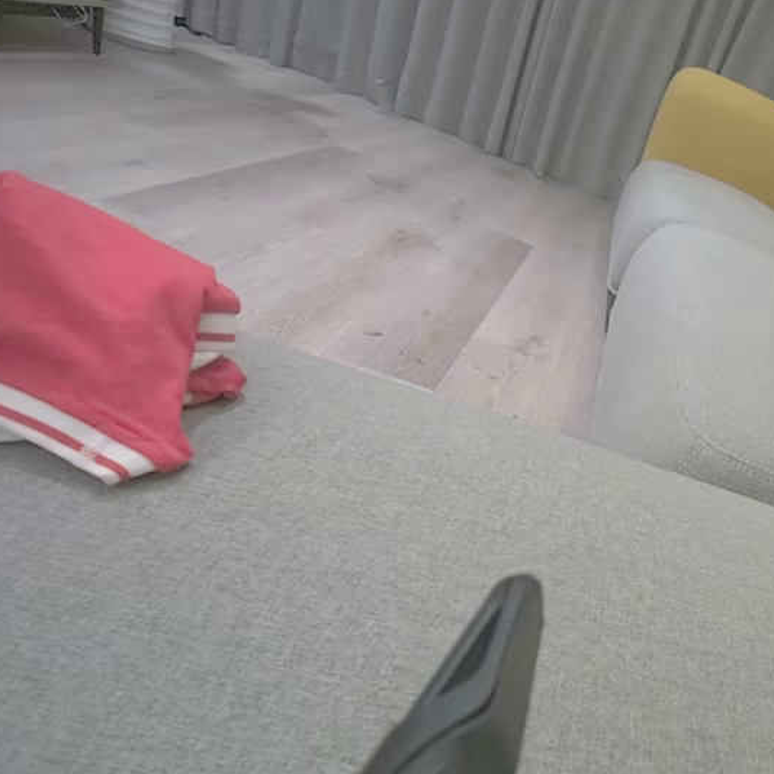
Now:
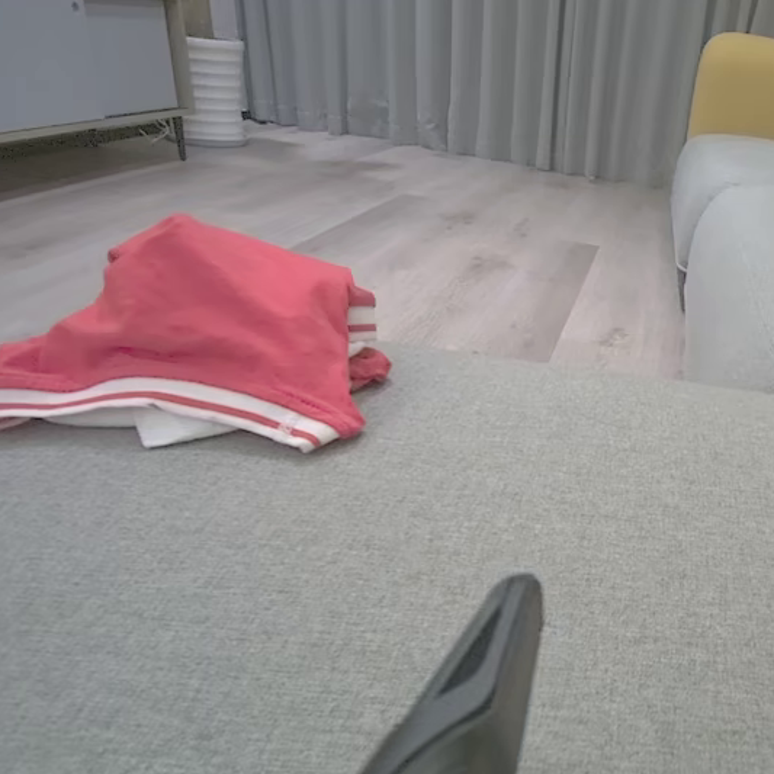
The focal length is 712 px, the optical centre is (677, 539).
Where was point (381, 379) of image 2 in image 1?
[230, 396]
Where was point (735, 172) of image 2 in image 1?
[681, 208]
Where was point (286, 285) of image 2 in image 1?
[127, 282]
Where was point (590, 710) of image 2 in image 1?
out of view
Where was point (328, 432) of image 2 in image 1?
[142, 463]
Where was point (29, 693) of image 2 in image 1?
out of view
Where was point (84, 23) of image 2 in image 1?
out of view
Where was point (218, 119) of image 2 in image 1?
[146, 20]
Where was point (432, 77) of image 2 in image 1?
[391, 32]
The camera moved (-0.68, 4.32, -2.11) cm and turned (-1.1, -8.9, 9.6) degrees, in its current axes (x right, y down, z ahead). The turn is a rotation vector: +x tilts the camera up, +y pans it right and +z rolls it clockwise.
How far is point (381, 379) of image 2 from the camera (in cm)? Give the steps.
In image 1: (230, 396)
Lens distortion: small
Corrected for the turn = (230, 396) rotated by (1.1, 8.9, -9.6) degrees = (353, 456)
Disparity in y = 456 - 379 = 77 px
Pixels from centre = 456 - 539 = -83 px
Depth = (focal length · move down - pixels from centre · move ahead) / disparity = (712 · 4.32 - (-83) · (-2.11)) / 77 = (3075.84 - 175.13) / 77 = 2900.71 / 77 = 37.7 cm
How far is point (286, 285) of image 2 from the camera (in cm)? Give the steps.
In image 1: (127, 282)
Lens distortion: too large to triangulate
Depth ≈ 31.8 cm
